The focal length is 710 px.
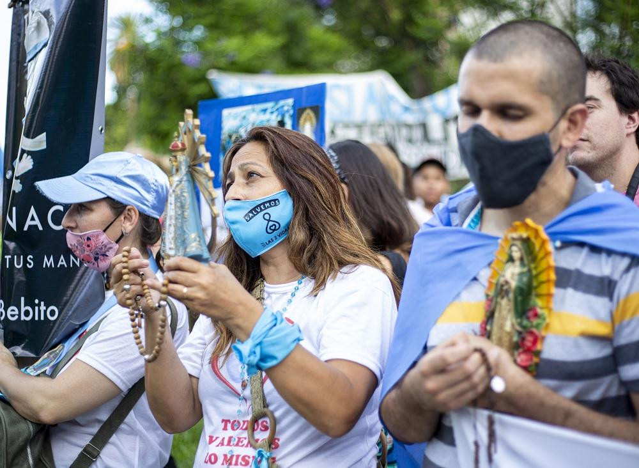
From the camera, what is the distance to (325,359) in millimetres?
2311

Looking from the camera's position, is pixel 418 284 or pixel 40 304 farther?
pixel 40 304

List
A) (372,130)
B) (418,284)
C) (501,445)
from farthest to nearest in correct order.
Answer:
(372,130), (418,284), (501,445)

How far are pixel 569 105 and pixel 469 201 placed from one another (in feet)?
1.44

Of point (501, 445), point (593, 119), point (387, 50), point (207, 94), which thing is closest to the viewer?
point (501, 445)

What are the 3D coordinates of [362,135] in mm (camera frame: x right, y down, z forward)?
(530, -1214, 8742)

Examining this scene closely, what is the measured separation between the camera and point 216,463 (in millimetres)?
2471

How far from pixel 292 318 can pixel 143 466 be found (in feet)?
3.48

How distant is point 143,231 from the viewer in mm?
3135

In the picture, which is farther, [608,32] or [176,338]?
[608,32]

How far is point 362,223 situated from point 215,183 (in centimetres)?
104

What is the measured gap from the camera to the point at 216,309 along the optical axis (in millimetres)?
2047

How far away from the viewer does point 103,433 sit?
2900mm

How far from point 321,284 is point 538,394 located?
1023 mm

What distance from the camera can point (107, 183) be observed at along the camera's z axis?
301cm

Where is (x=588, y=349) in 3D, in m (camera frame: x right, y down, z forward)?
(0.65, 0.28, 1.73)

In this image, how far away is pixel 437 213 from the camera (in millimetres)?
2242

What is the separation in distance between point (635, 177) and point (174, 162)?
2028 millimetres

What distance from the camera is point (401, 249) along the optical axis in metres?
4.01

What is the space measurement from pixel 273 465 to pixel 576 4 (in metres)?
5.08

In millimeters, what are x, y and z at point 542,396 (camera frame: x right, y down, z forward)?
(532, 387, 1693)

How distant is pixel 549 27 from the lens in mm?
1861

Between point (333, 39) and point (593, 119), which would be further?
point (333, 39)
